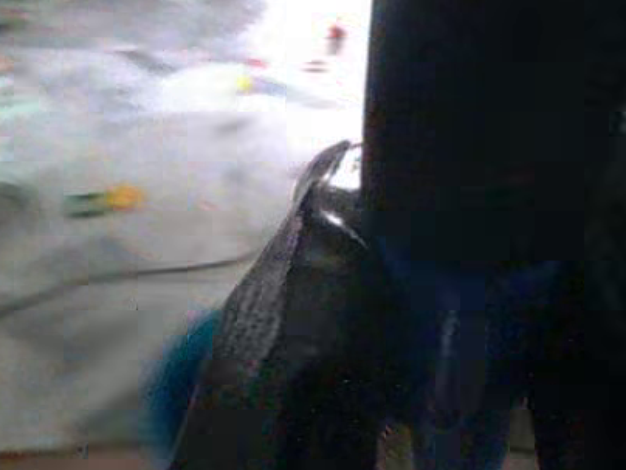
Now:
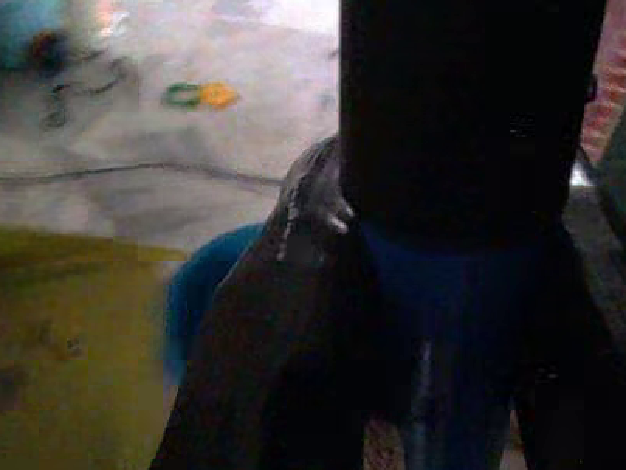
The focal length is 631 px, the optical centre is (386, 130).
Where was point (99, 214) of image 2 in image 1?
[30, 349]
